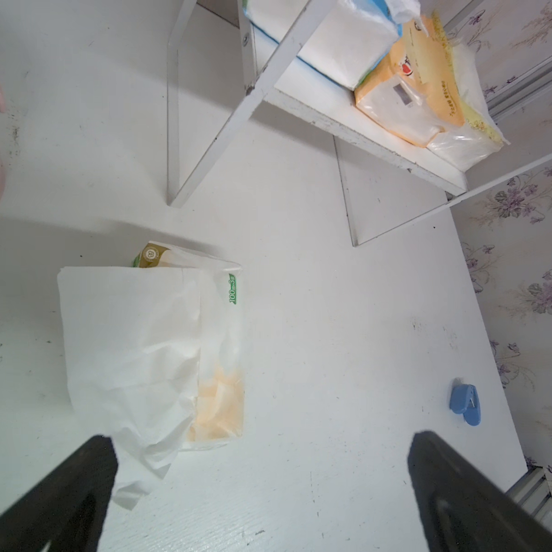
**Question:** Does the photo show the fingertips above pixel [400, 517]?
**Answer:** yes

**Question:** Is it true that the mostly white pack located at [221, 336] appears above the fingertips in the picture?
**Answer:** yes

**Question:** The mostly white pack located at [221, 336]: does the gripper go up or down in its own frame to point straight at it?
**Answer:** down

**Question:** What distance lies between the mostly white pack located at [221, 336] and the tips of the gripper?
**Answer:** about 162 millimeters

